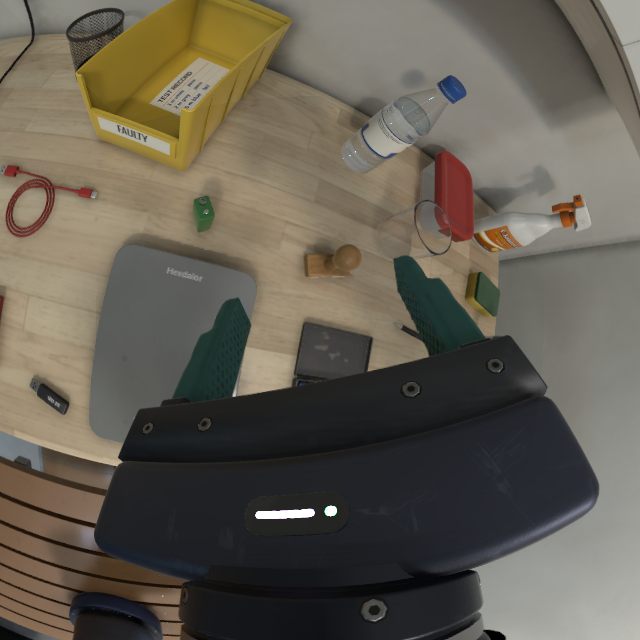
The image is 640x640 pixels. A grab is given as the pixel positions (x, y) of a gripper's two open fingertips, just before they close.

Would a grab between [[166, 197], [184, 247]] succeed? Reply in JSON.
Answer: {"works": false, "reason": "misses"}

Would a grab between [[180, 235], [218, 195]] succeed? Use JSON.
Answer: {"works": true}

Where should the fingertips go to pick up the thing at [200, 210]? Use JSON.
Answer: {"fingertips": [[185, 222], [218, 212]]}

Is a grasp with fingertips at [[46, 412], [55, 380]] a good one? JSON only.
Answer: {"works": true}

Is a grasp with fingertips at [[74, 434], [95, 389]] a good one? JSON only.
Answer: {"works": false, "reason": "misses"}

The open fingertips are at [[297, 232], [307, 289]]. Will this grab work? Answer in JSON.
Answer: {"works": false, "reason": "misses"}

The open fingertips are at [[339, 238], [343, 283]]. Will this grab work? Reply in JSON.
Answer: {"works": true}

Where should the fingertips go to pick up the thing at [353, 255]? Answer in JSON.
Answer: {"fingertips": [[339, 240], [342, 282]]}

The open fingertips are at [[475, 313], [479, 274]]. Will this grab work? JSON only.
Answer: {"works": true}

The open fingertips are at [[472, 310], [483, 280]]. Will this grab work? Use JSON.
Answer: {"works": true}

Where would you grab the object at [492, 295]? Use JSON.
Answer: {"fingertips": [[469, 267], [470, 310]]}

